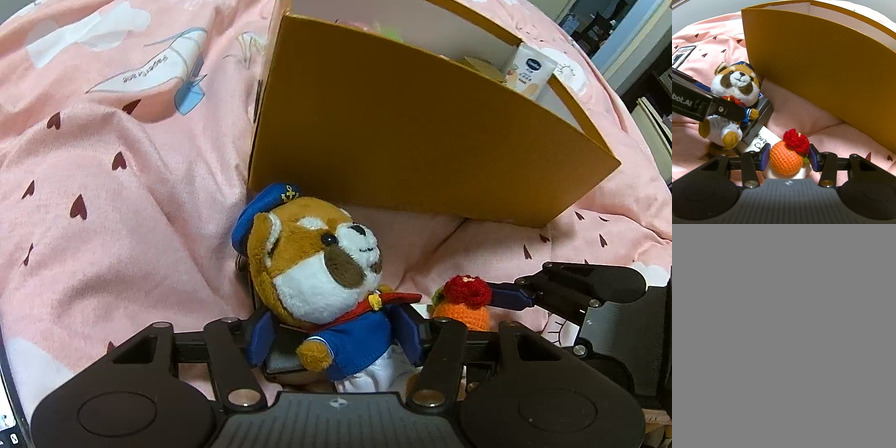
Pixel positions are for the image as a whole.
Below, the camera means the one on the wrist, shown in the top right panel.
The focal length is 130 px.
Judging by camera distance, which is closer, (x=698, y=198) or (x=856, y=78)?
(x=698, y=198)

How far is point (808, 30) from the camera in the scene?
0.108 metres

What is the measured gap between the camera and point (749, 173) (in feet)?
0.218

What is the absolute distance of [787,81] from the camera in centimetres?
18.6

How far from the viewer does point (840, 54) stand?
0.106m

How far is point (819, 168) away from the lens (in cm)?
9.3

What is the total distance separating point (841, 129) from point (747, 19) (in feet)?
0.675

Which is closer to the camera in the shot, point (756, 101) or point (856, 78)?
point (856, 78)

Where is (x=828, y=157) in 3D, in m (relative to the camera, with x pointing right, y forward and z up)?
(0.034, 0.091, -0.035)

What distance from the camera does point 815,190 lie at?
4.8 centimetres

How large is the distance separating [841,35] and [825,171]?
110 mm

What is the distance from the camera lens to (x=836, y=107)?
15.8 centimetres

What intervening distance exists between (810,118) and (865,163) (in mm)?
125

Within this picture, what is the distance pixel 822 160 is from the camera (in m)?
0.097

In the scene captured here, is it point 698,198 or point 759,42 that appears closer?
point 698,198

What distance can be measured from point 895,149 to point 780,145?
0.522ft

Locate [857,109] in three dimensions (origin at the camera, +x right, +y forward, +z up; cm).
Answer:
(8.7, 13.6, 0.4)
